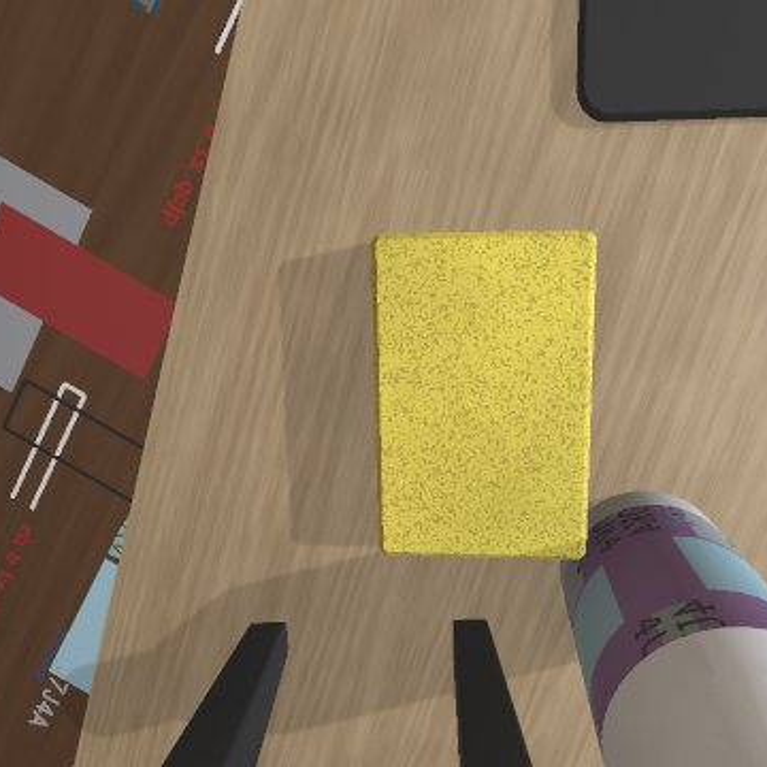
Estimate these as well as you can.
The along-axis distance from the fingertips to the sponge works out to one hundred nine millimetres.
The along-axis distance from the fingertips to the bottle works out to thirty-one millimetres.
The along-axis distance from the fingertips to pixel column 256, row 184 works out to one hundred fifty-four millimetres.
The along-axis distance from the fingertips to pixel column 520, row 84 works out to one hundred forty-seven millimetres.
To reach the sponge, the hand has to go right.
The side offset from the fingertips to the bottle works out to seventy-one millimetres to the right.
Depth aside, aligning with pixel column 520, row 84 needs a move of forty-two millimetres to the right and one hundred eleven millimetres up.
